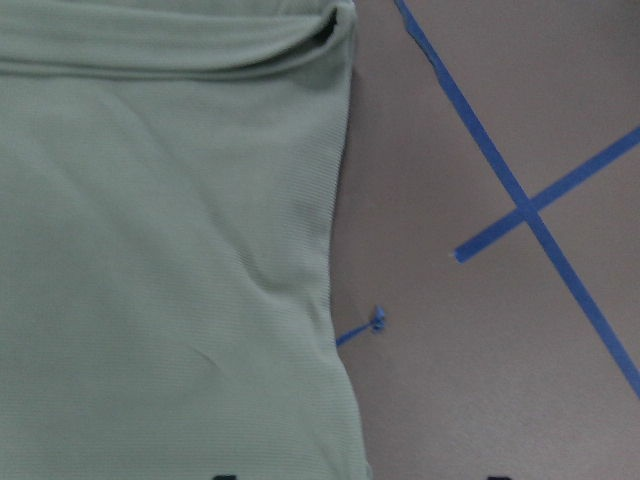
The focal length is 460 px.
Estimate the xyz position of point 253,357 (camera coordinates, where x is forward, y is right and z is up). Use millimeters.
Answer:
(268, -39, -69)

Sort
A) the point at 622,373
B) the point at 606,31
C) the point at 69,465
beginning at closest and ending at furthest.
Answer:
1. the point at 69,465
2. the point at 622,373
3. the point at 606,31

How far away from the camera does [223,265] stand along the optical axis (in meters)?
0.28

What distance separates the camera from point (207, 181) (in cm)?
28.1

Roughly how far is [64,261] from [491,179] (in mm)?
266

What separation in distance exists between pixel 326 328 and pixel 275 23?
0.20 meters

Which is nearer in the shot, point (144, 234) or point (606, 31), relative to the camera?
point (144, 234)

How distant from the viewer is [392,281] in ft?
0.94

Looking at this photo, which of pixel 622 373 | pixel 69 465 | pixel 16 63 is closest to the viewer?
pixel 69 465

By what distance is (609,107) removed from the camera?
0.32 metres

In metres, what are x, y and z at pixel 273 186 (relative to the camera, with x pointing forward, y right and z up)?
(0.286, -0.030, 0.032)

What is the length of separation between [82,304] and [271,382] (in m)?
0.12

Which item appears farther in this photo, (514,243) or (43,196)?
(514,243)

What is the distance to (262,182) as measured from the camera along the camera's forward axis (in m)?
0.28

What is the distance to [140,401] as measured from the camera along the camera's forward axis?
259 mm

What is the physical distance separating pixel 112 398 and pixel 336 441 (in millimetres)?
128

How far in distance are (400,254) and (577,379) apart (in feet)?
0.45

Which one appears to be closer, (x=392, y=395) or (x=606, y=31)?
(x=392, y=395)

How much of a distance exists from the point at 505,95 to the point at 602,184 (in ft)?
0.29

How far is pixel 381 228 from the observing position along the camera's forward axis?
0.29 m

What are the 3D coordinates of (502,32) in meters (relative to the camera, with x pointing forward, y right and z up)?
(0.314, 0.123, 0.140)

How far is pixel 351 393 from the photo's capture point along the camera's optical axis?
268 millimetres

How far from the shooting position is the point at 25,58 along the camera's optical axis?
27.5 cm
